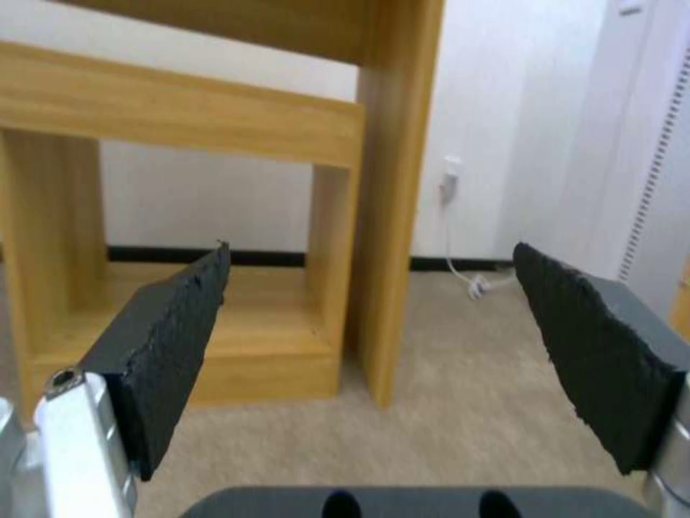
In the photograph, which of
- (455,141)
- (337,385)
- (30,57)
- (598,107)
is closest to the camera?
(30,57)

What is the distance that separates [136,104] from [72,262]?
0.354 meters

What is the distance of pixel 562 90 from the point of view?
54.17 inches

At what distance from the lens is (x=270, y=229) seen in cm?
124.1

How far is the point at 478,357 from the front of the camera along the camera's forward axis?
0.960m

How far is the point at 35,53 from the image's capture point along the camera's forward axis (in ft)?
1.626

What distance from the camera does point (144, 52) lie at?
1016 millimetres

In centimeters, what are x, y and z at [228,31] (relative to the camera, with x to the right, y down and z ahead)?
(-28.2, -41.2, 84.0)

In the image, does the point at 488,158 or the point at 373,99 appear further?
the point at 488,158

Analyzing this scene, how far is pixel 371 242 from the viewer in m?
0.756

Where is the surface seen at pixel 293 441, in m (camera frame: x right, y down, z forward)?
(-0.096, 0.254, 0.647)

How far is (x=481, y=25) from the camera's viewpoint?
1223 millimetres

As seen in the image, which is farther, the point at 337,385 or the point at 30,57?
the point at 337,385

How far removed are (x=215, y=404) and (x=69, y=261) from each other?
37.6 cm

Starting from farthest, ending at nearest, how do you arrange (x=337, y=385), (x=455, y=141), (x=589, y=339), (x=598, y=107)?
1. (x=455, y=141)
2. (x=598, y=107)
3. (x=337, y=385)
4. (x=589, y=339)

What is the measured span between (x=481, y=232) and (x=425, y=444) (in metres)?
0.969

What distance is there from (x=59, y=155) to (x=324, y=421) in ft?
2.091

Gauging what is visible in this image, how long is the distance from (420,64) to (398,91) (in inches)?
3.24

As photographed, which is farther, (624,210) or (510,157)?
(510,157)

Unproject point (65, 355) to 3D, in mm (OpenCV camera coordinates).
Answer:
(-488, 127, 605)

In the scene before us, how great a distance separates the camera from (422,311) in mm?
1142

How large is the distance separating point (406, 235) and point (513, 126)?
97.9cm

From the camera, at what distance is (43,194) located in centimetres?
61.3
